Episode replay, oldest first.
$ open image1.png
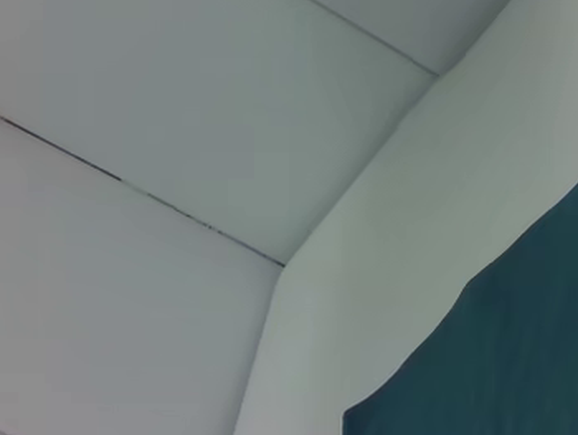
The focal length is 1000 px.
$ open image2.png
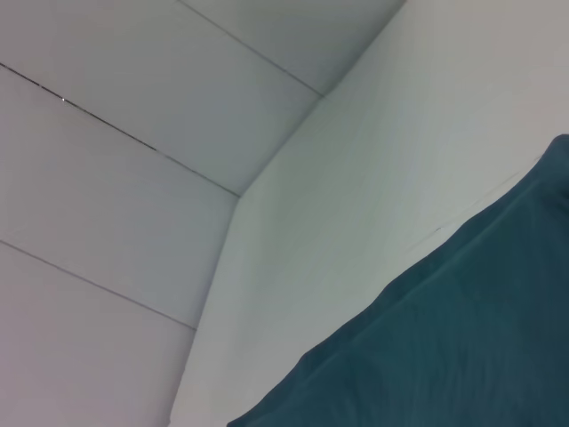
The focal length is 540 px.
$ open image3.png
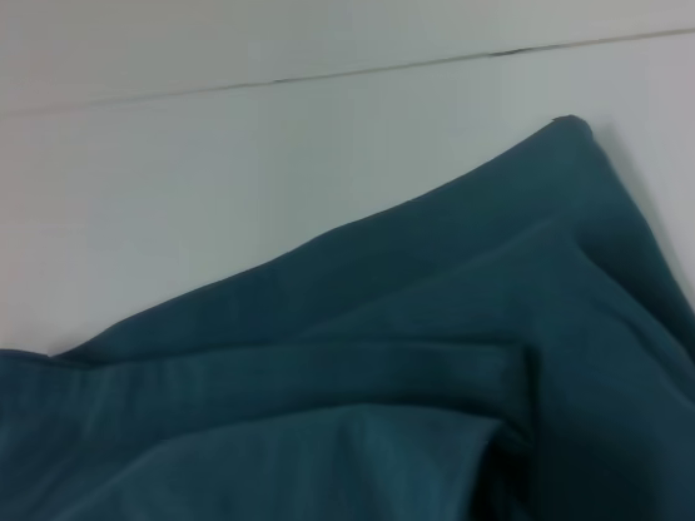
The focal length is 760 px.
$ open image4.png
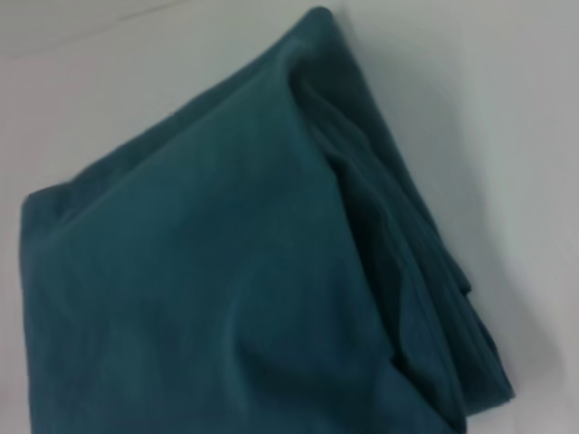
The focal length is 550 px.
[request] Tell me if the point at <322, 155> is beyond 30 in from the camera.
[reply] Nope
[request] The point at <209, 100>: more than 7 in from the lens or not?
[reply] Yep
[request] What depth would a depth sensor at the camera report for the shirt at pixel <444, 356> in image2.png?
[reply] Approximately 16.3 in
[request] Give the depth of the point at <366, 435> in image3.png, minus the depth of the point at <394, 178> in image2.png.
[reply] -15.1 in
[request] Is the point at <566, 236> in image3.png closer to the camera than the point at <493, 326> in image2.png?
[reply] Yep
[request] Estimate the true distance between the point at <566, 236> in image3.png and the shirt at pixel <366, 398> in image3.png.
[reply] Approximately 3.6 in
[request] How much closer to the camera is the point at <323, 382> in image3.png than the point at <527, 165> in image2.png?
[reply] 6.1 in
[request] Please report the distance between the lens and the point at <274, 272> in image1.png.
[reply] Approximately 53.3 in
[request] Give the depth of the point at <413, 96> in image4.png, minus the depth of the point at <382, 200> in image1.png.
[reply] -30.3 in
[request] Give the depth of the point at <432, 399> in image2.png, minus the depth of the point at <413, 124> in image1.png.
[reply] -27.8 in
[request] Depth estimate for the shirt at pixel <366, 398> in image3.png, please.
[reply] Approximately 10.7 in
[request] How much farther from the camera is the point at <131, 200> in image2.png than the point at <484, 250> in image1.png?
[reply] 18.4 in
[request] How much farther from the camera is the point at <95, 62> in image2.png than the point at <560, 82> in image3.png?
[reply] 33.1 in
